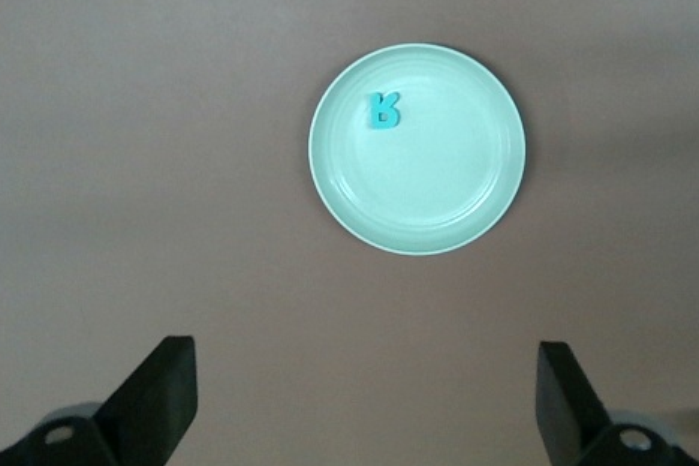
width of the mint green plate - 201 millimeters
